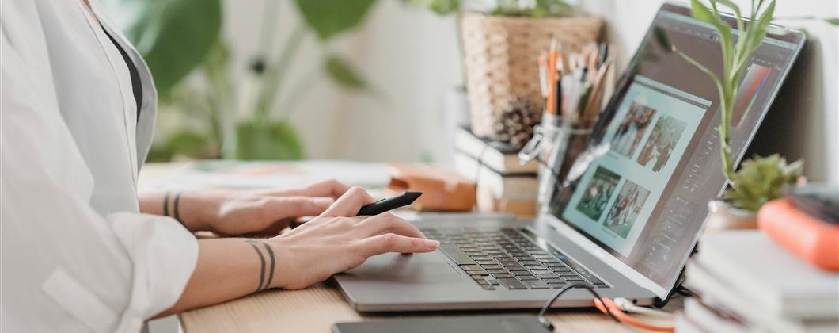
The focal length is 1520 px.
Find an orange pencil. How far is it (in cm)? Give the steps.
Position in the image: (552, 78)
Endpoints: (551, 113), (553, 38)
Size in pixels = √((553 − 551)² + (113 − 38)²) = 75 px
True size ≈ 8.7 cm
Distance from the camera = focal length × true size ÷ size in pixels = 1520 × 8.7 ÷ 75 = 176.3 cm
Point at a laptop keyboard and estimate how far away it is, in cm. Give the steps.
Position in the image: (510, 260)
Endpoints: (423, 233), (607, 285)
Size in pixels = √((607 − 423)² + (285 − 233)²) = 191 px
True size ≈ 19.4 cm
Distance from the camera = focal length × true size ÷ size in pixels = 1520 × 19.4 ÷ 191 = 154.4 cm
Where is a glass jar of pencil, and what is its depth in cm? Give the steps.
Position in the image: (567, 111)
Endpoints: (540, 212), (590, 44)
Size in pixels = √((590 − 540)² + (212 − 44)²) = 175 px
True size ≈ 20.1 cm
Distance from the camera = focal length × true size ÷ size in pixels = 1520 × 20.1 ÷ 175 = 174.6 cm
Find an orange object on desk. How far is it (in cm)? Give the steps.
Position in the image: (433, 188)
Endpoints: (390, 174), (474, 200)
Size in pixels = √((474 − 390)² + (200 − 174)²) = 88 px
True size ≈ 10.3 cm
Distance from the camera = focal length × true size ÷ size in pixels = 1520 × 10.3 ÷ 88 = 177.9 cm
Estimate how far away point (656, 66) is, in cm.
165.0
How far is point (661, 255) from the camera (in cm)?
147.9
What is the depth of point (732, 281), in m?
1.185
